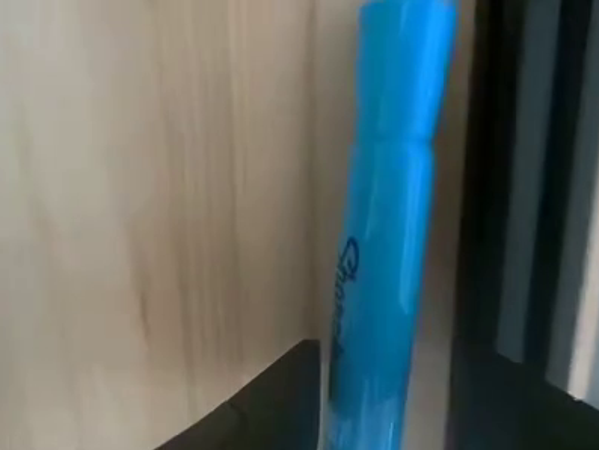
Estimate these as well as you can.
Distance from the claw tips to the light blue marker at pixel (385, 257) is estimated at 3.0 cm.
